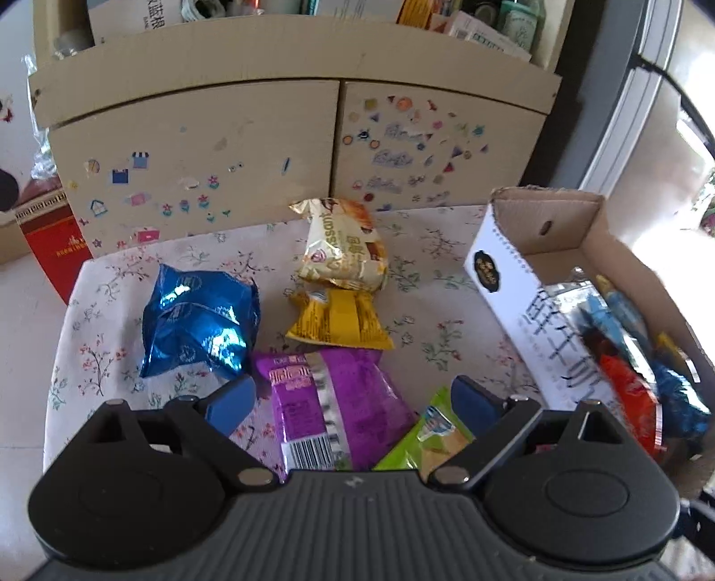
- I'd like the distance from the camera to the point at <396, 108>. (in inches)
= 10.7
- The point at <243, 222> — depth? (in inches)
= 12.4
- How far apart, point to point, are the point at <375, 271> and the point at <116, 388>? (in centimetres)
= 21.4
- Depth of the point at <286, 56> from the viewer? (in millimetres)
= 206
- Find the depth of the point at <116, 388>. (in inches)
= 7.3
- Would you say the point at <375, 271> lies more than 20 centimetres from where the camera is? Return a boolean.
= True
